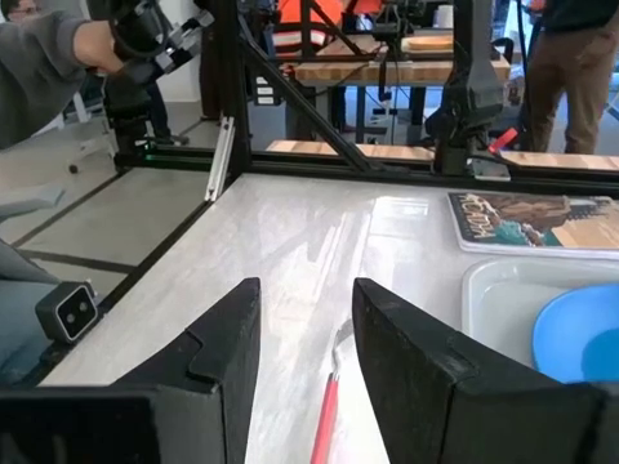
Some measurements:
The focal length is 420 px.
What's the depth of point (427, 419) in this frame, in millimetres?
67 mm
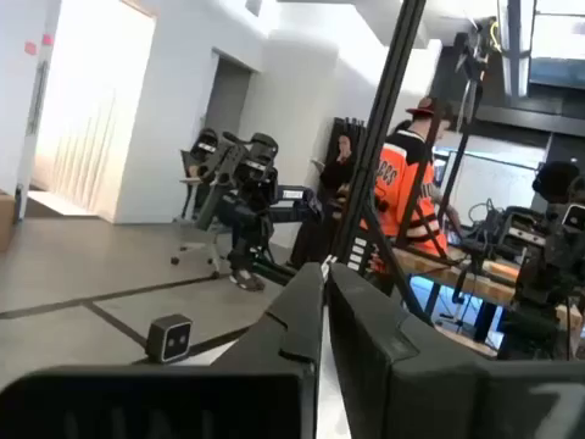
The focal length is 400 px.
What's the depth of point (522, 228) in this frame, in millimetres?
613 mm
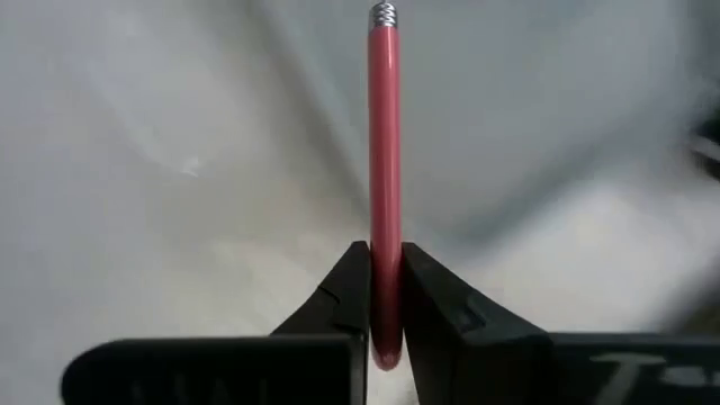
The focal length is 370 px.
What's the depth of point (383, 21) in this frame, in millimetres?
90 mm
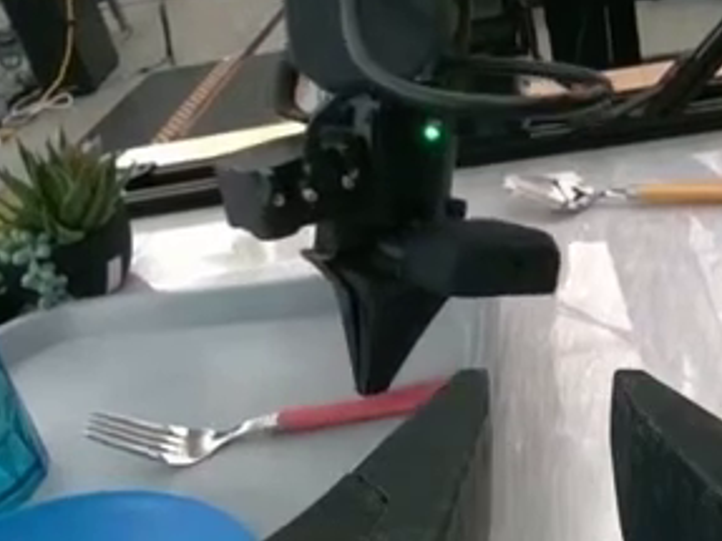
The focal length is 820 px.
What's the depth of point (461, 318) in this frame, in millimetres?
479 mm
